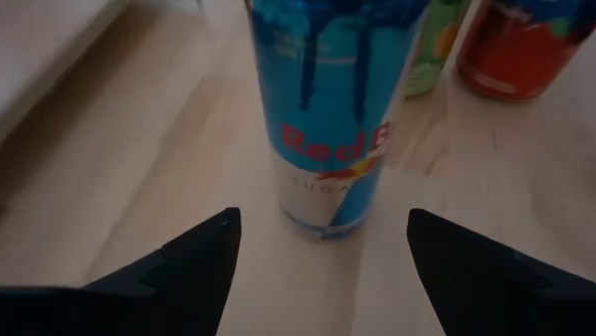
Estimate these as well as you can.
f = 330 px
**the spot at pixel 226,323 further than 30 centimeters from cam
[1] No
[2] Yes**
[1] No

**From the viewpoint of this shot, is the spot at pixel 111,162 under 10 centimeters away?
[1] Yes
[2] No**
[2] No

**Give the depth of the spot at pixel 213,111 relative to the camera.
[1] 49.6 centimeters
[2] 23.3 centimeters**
[2] 23.3 centimeters

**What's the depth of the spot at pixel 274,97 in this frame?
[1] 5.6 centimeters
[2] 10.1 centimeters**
[2] 10.1 centimeters

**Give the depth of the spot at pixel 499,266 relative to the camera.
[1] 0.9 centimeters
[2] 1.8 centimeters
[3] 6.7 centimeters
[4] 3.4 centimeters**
[3] 6.7 centimeters

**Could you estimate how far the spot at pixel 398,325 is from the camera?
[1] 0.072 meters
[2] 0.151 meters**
[2] 0.151 meters

